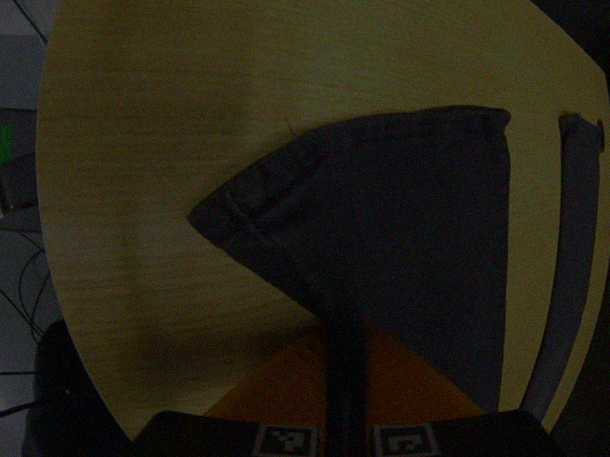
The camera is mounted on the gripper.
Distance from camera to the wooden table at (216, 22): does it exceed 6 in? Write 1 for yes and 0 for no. 0
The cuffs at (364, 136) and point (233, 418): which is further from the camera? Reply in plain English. The cuffs at (364, 136).
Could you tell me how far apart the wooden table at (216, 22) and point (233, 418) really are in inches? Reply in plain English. Around 5.5 in.
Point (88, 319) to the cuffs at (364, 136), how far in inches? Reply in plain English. It's about 5.1 in.
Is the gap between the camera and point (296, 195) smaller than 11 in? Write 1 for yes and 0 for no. 1
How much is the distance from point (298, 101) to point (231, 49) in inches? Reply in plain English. That's roughly 1.3 in.
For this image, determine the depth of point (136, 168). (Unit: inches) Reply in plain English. Its depth is about 3.9 in.
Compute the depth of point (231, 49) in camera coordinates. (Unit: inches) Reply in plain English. Looks like 4.2 in.
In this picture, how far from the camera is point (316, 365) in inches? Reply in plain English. Roughly 4.5 in.
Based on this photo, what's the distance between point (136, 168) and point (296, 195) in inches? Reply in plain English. The distance is about 2.2 in.
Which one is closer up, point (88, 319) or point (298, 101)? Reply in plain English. Looks like point (88, 319).
